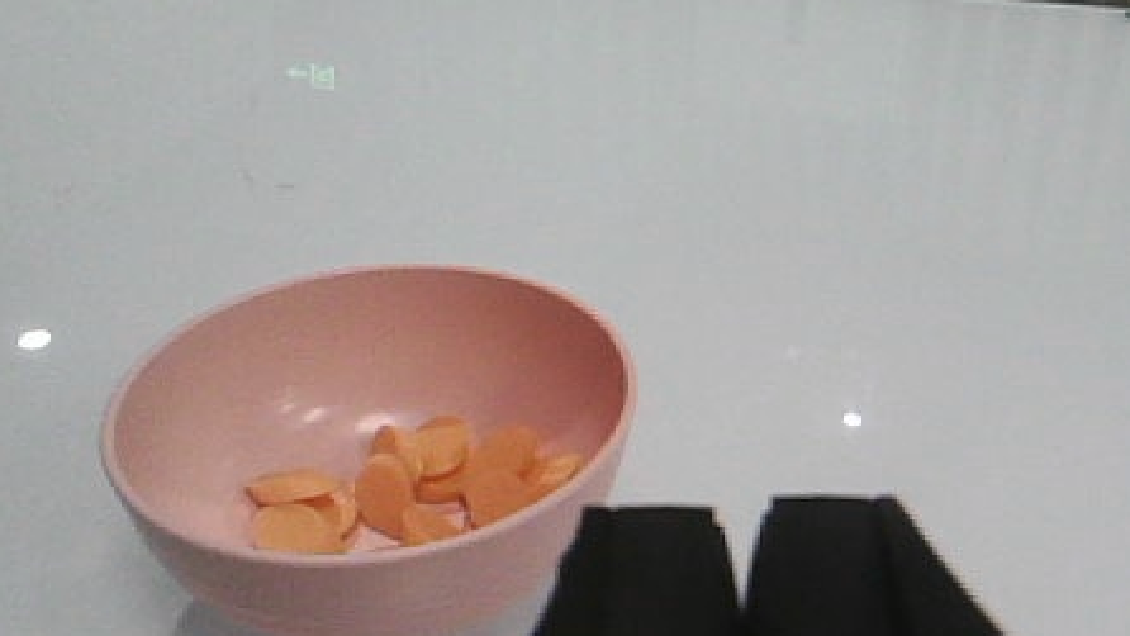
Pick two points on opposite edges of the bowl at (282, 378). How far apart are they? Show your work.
Actual size ≈ 12.2 cm
Edges: (102, 457), (619, 457)
Size in the image = 619 - 102 = 517 px
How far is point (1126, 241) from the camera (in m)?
0.559
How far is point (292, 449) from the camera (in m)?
0.373
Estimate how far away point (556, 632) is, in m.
0.092
